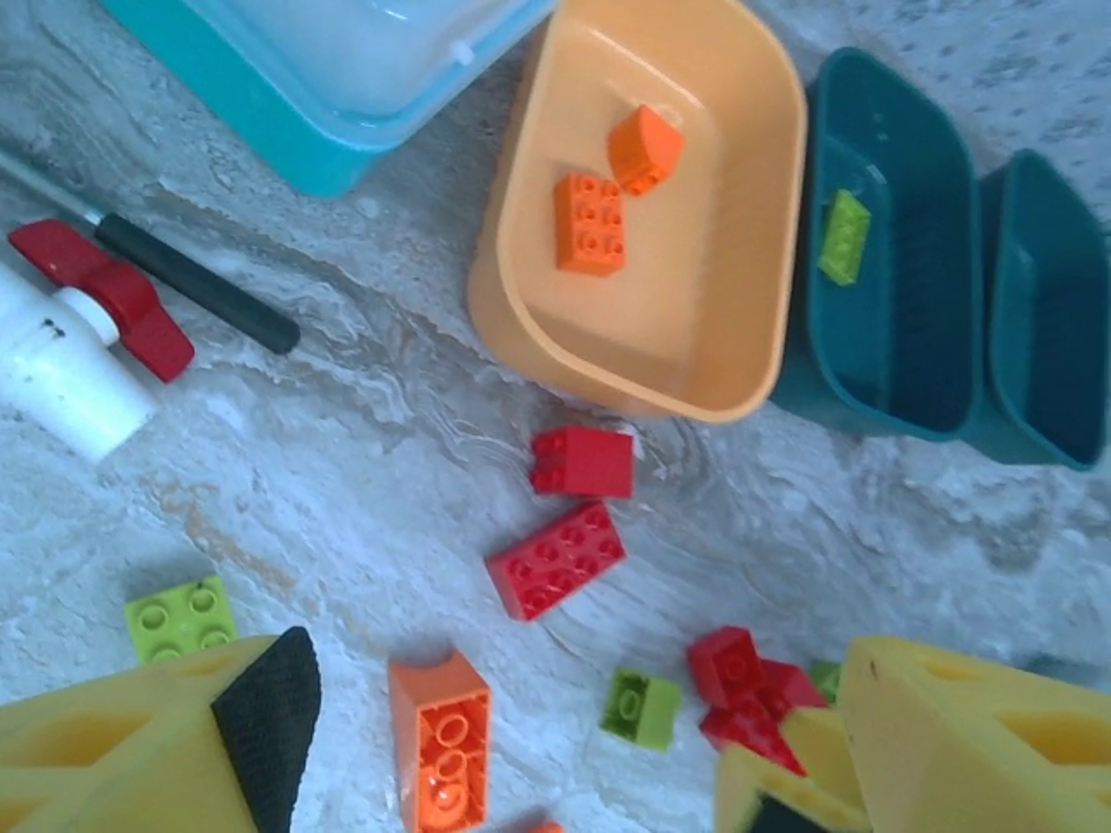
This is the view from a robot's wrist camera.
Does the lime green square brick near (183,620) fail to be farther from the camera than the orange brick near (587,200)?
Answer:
yes
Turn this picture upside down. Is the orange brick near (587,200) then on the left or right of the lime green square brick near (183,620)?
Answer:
left
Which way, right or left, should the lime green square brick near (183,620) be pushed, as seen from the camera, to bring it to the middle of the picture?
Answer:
right
